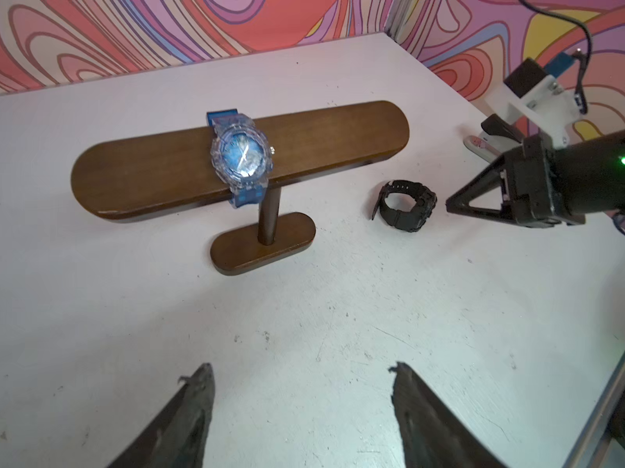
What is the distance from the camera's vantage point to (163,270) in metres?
0.279

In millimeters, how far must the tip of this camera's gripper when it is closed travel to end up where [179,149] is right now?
145

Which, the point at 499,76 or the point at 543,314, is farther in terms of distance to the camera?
the point at 499,76

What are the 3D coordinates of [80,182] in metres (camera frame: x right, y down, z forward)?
(-0.131, -0.027, 0.142)

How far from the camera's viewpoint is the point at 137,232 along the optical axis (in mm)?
293

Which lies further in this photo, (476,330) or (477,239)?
(477,239)

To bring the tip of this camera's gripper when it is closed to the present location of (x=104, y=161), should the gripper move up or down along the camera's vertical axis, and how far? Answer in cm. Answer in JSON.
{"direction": "up", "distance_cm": 8.9}

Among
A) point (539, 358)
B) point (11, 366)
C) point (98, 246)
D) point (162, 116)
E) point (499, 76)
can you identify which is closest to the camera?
point (11, 366)

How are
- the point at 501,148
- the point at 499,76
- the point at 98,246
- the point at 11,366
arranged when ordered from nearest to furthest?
the point at 11,366 → the point at 98,246 → the point at 501,148 → the point at 499,76

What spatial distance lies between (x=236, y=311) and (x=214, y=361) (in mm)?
48

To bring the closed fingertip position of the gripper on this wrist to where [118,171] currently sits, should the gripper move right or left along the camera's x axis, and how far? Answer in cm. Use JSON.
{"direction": "left", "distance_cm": 11.0}

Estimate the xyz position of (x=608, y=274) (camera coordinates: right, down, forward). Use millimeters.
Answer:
(437, 56, 407)

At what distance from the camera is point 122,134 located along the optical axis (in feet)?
1.172

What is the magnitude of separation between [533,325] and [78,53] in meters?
0.743

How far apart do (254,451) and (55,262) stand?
26.4cm

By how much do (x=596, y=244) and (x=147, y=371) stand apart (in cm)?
63.9

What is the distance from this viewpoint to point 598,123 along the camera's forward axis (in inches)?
19.48

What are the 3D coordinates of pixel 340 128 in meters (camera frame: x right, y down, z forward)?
(0.022, -0.079, 0.207)

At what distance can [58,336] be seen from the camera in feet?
0.758

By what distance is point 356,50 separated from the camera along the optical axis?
0.608m

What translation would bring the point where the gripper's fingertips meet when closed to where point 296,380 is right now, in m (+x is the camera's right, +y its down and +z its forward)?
(-0.012, 0.083, 0.159)

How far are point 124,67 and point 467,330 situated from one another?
0.646 m

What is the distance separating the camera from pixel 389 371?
27.6 cm

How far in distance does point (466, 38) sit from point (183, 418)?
0.815 metres

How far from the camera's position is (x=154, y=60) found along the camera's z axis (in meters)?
0.458

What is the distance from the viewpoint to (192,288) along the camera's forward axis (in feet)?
0.905
